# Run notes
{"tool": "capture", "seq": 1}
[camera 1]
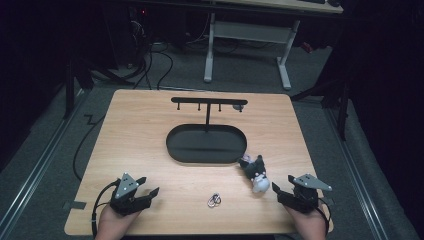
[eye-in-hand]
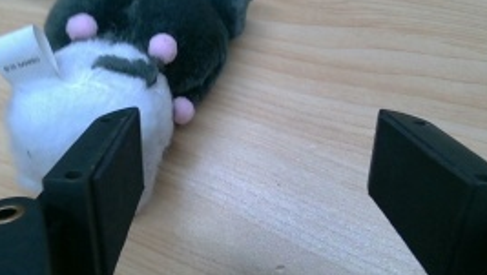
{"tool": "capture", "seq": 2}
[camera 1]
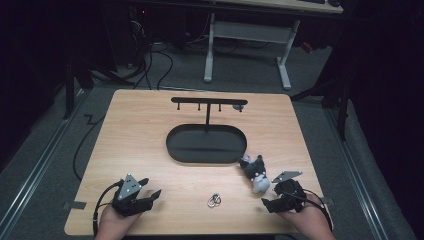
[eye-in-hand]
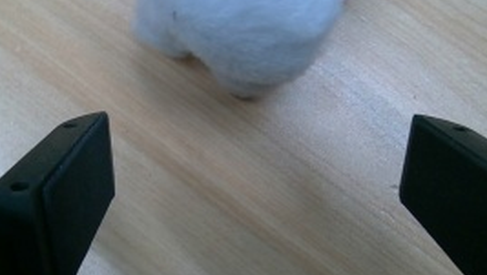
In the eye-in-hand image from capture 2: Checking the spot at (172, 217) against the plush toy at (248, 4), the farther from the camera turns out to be the spot at (172, 217).
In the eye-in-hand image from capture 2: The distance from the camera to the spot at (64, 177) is 7.0 cm.
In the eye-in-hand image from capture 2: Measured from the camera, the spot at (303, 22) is 8.9 cm away.
